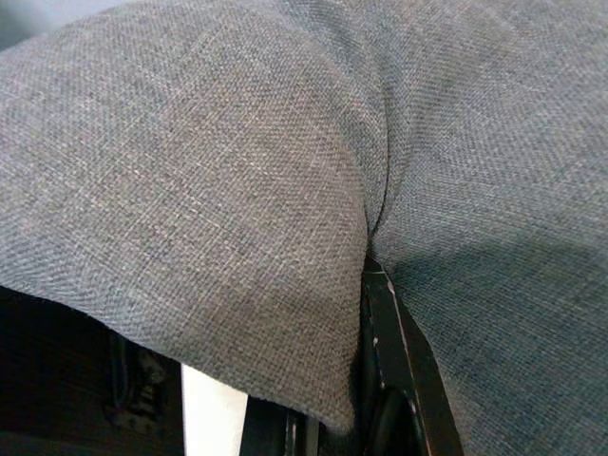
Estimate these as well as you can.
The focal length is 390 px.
Are the camera and pixel (248, 66) separated by more than 200 millimetres? True or false? false
From this vantage point, how far off is pixel (446, 360) in millimetres? Around 82 millimetres.
Work out how far pixel (287, 209) is from the camera's viewpoint. In millimetres, please. Roughly 66 millimetres from the viewpoint.
What's the depth of pixel (583, 239) in this frame in millimetres? I'd say 72 millimetres.
Quick one: depth of pixel (585, 15) in millimetres? 90 millimetres from the camera.
Does the gap between the lens and pixel (556, 156) exceed 44 millimetres? True or false? true
please estimate depth for pixel (462, 180)
In millimetres, please. Approximately 88 millimetres.
How far off is pixel (462, 180) from pixel (583, 239) in millimetres? Best guess: 26 millimetres.
